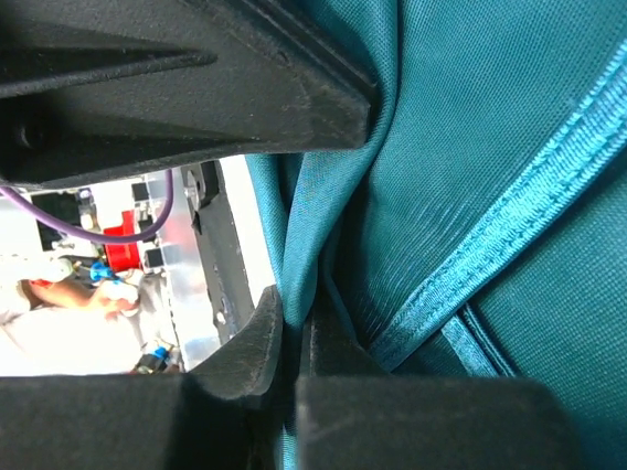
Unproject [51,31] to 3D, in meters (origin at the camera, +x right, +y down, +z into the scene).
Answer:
(-0.048, -0.038, 0.080)

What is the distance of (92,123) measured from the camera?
0.317 ft

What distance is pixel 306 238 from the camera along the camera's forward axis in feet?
0.36

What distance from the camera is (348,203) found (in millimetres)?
116

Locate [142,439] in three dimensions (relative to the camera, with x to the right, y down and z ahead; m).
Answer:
(-0.012, 0.015, 0.031)

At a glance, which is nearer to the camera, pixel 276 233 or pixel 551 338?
pixel 551 338

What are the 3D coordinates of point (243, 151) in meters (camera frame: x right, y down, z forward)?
(-0.016, -0.019, 0.099)

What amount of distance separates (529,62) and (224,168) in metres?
0.21

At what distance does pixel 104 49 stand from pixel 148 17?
12 millimetres

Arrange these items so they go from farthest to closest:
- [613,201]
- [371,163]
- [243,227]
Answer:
1. [243,227]
2. [371,163]
3. [613,201]

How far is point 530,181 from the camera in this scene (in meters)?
0.07

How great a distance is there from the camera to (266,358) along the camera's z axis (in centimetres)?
8.6

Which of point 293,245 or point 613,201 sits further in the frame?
point 293,245

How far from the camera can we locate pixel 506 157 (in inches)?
2.87

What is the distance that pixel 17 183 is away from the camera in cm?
9.5

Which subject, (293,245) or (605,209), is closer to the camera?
(605,209)

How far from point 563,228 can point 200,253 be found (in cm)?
34.1

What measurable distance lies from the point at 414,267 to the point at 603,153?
47 millimetres

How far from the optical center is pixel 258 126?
0.306 ft

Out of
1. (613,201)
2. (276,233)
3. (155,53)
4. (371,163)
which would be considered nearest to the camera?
(613,201)

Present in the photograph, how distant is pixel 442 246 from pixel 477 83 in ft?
0.11

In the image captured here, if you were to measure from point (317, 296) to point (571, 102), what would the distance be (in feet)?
0.26

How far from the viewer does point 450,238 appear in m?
0.09
